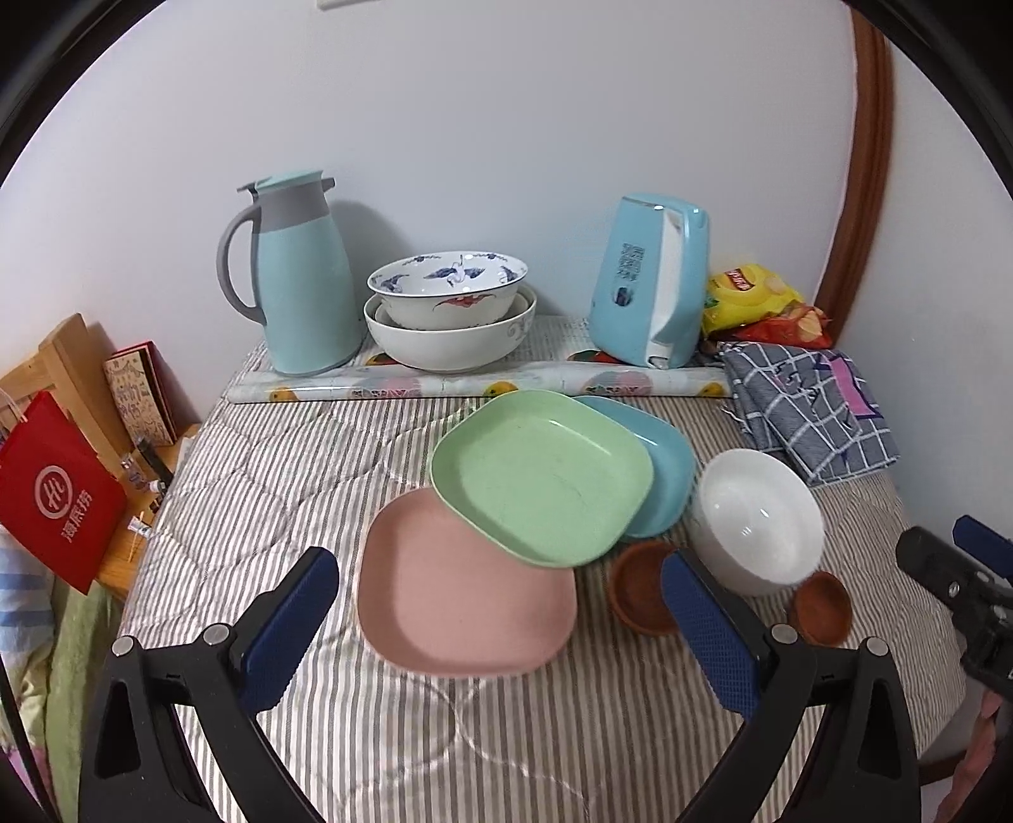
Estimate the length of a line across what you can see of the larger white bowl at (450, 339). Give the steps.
Actual span ≈ 16.7 cm
Edge pixels: (372, 337), (532, 326)
Span in pixels = sqrt((532 - 372)^2 + (337 - 326)^2) = 160 px
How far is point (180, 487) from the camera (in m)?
0.310
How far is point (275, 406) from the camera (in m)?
0.399
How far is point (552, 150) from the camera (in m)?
0.394
